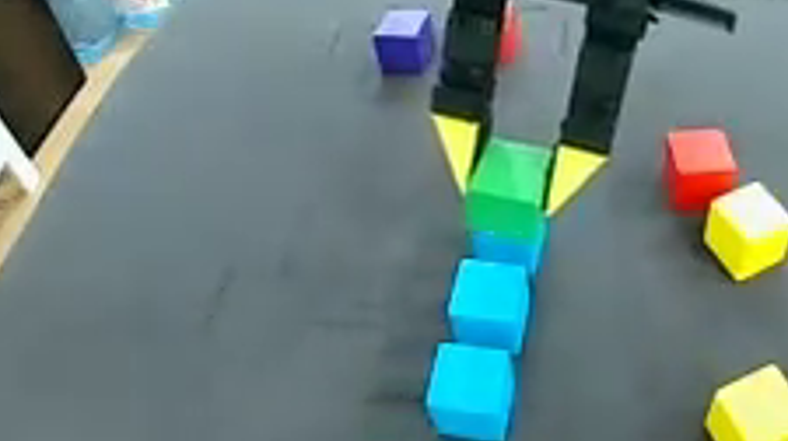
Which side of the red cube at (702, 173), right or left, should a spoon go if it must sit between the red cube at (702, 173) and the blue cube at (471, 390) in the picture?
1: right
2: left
2
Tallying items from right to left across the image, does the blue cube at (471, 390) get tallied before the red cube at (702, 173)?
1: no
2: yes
1
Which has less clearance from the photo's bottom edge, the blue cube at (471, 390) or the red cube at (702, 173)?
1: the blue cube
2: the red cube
1
